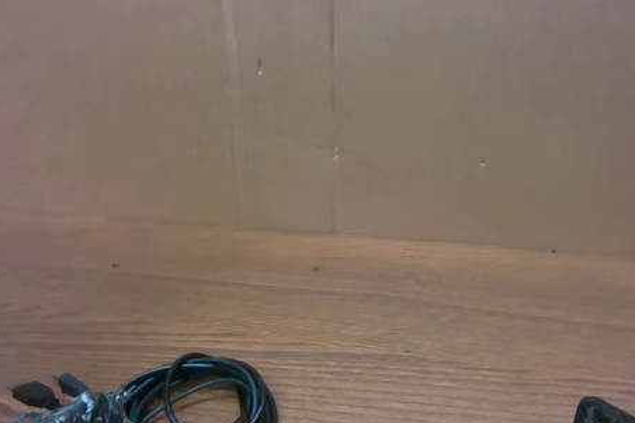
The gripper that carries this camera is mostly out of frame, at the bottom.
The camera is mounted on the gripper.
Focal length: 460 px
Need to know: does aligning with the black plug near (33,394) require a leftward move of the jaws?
yes
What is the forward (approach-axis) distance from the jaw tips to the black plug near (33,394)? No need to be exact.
About 206 mm.
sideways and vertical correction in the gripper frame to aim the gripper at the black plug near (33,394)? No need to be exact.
Left 255 mm, down 182 mm.
